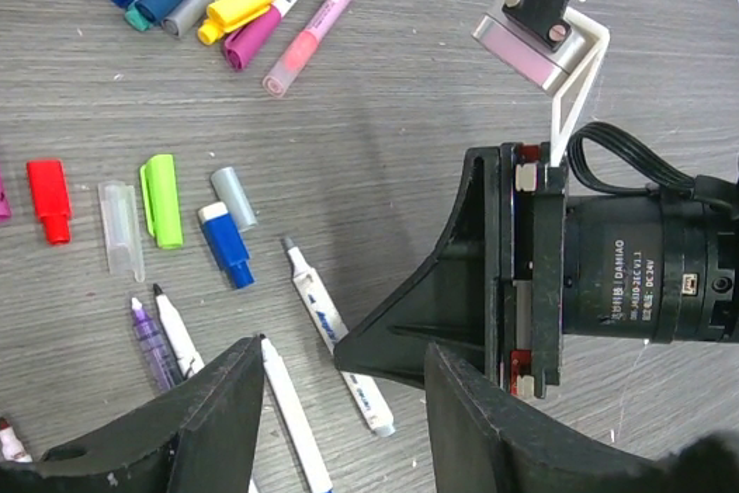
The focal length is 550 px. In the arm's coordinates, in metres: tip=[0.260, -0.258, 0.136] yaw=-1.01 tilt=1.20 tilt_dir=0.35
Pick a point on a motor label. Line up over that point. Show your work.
Motor label: pixel (624, 273)
Spot straight below the gripper: (219, 386)
Error right in the picture ~ 0.106 m
Error up in the picture ~ 0.035 m
Picture right, in the arm's axes = (cos(yaw), sin(yaw)) = (cos(-1.01), sin(-1.01)) = (0.532, -0.847)
Picture up, in the arm's axes = (-sin(yaw), cos(yaw)) = (0.847, 0.532)
Move = error right * picture right + error up * picture up = 0.106 * (0.532, -0.847) + 0.035 * (0.847, 0.532) = (0.086, -0.071) m
New position = tip + move = (0.260, -0.258) + (0.086, -0.071) = (0.346, -0.329) m
Length of the move = sqrt(0.086**2 + (-0.071)**2) = 0.112 m
Lined up before the move (within 0.02 m)? 0.112 >= 0.02, so no
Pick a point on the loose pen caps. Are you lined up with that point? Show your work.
Loose pen caps: pixel (160, 201)
Spot straight below the gripper: (219, 386)
Error right in the picture ~ -0.036 m
Error up in the picture ~ 0.078 m
Picture right, in the arm's axes = (cos(yaw), sin(yaw)) = (cos(-1.01), sin(-1.01)) = (0.532, -0.847)
Picture up, in the arm's axes = (-sin(yaw), cos(yaw)) = (0.847, 0.532)
Move = error right * picture right + error up * picture up = -0.036 * (0.532, -0.847) + 0.078 * (0.847, 0.532) = (0.047, 0.072) m
New position = tip + move = (0.260, -0.258) + (0.047, 0.072) = (0.307, -0.186) m
Length of the move = sqrt(0.047**2 + 0.072**2) = 0.086 m
Lined up (within 0.02 m)? 0.086 >= 0.02, so no
